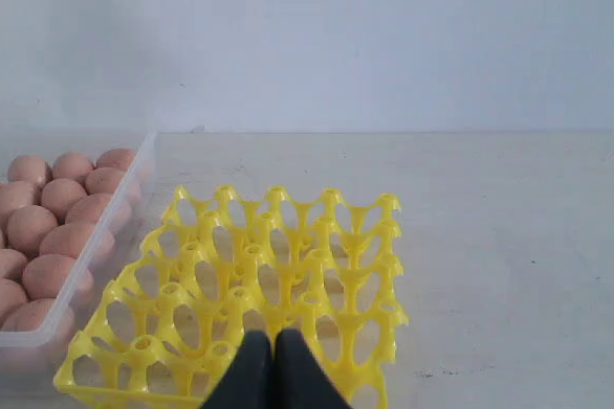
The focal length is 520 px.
[request] Reading the camera's view from left to right, is the gripper reached before the brown eggs at 33,228?
A. no
B. yes
[reply] A
[request] Suppose the picture is shown in a mirror. Does the brown eggs at 33,228 then appear on the left?
A. yes
B. no
[reply] B
